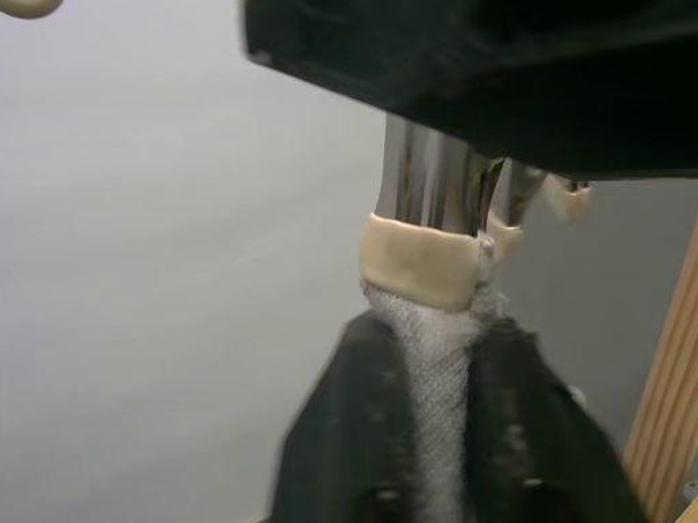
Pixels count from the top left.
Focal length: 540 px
Would you say the spot at (394, 252) sits under 4 cm away from the camera? Nope
Distance from camera to the spot at (402, 299): does it exceed 19 cm? Nope
i need the depth for the spot at (420, 210)
Measure in cm. 8.1
Given 4 cm, is the spot at (290, 434) nearer the camera than that? Nope
How far away does the spot at (379, 372) sit from the point where this was shot? Measure in cm. 7.1
need distance the spot at (394, 252) to the spot at (402, 299)
Measure in cm. 0.7
